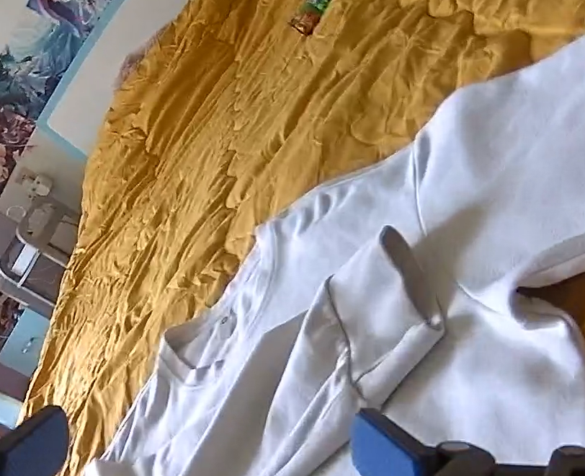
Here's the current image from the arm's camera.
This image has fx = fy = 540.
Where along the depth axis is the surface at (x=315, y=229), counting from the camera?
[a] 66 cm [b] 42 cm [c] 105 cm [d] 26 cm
b

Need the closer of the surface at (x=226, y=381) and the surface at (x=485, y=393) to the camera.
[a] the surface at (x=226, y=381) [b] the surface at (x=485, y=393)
b

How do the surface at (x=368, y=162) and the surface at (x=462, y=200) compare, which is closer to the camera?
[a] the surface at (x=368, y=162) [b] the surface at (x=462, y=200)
b

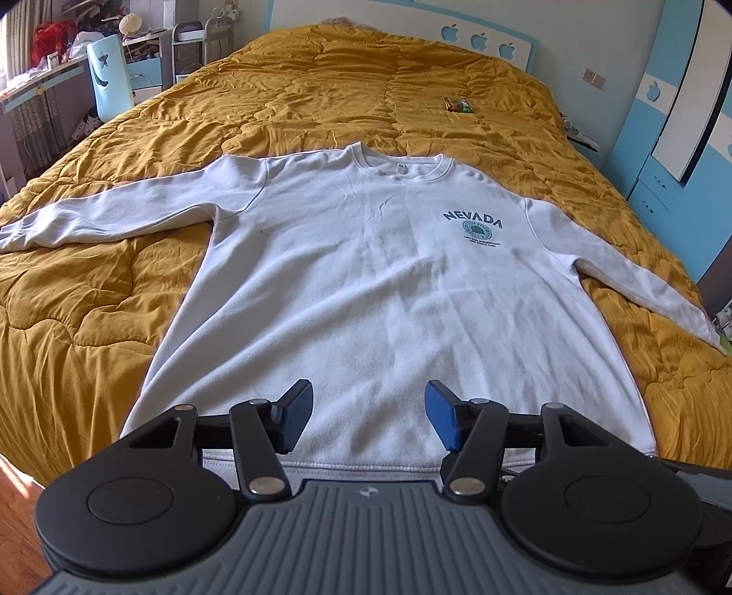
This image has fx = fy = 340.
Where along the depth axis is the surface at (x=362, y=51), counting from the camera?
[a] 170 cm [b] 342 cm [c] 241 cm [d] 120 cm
d

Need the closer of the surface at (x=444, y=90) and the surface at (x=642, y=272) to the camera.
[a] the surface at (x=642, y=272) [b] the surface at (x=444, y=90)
a

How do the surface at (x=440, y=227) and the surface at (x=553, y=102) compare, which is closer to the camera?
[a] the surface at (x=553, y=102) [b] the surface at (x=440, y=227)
b

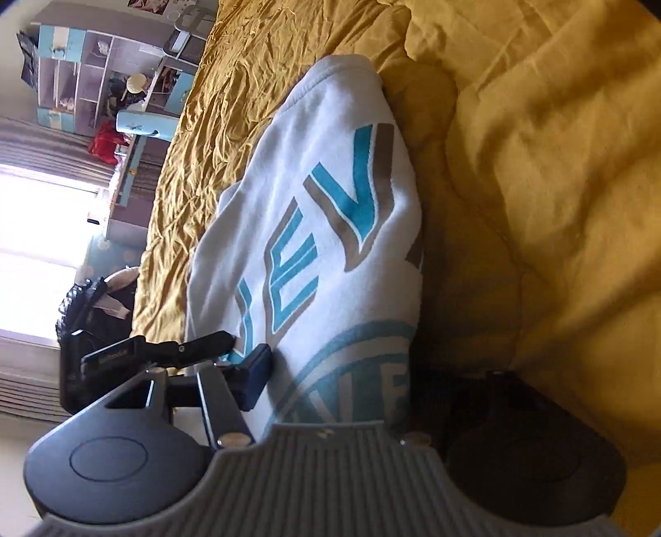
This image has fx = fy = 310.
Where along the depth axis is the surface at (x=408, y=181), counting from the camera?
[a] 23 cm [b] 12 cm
b

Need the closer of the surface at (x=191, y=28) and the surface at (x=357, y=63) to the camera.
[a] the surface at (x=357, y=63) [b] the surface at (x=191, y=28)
a

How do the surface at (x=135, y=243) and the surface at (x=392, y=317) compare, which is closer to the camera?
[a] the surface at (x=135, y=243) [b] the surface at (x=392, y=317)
b

